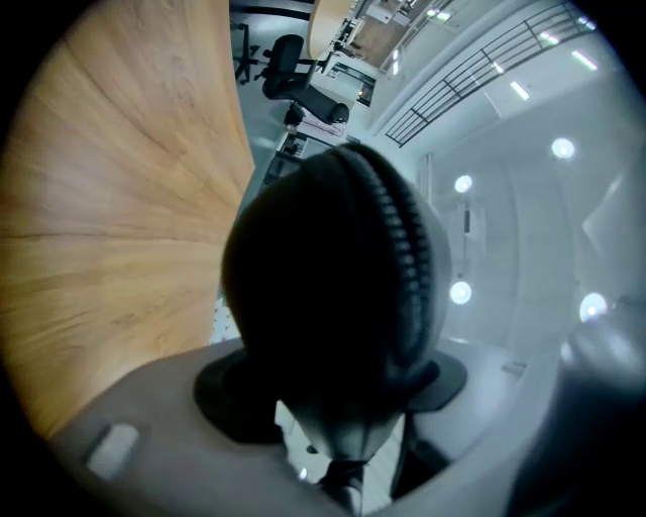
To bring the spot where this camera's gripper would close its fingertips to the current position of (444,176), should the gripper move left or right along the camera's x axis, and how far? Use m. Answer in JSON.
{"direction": "right", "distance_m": 3.764}

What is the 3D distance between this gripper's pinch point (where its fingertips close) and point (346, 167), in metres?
0.13

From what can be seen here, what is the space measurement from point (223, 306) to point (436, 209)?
6.31m

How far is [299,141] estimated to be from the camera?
3.68 metres

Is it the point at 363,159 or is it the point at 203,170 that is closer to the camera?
the point at 363,159

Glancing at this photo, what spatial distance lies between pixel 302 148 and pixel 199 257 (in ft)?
14.53

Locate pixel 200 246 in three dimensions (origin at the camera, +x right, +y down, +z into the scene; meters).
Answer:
(-0.457, -0.031, 0.439)

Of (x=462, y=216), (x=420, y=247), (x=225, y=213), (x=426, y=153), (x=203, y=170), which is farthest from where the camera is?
(x=426, y=153)

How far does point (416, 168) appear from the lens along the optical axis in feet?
14.84

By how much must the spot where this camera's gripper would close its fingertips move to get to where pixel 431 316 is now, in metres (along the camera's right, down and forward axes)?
(0.083, 0.001, 0.007)

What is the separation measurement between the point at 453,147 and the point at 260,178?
5934mm

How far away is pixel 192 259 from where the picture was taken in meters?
0.40

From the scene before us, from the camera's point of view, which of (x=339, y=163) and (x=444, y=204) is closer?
(x=339, y=163)

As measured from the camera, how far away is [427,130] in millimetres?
3348

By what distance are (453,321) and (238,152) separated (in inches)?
196.52

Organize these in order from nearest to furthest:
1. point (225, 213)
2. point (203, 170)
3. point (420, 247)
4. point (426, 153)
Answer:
point (420, 247)
point (203, 170)
point (225, 213)
point (426, 153)

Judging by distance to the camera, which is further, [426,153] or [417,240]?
[426,153]

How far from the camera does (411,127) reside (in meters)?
3.44

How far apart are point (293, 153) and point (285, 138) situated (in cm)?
52.9

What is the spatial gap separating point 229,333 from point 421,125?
7.23m

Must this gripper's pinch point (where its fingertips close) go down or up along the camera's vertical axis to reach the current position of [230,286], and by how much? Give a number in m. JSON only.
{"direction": "up", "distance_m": 0.026}

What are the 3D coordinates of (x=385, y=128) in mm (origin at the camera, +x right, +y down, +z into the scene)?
(1646, -3837, 3660)

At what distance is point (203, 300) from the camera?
53.4 cm

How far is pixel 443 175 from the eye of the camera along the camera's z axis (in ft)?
13.21

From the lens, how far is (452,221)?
3.72 m

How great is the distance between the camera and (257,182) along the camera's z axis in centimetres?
311.0

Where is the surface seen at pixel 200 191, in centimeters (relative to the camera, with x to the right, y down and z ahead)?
(-38.3, -18.9, 34.8)
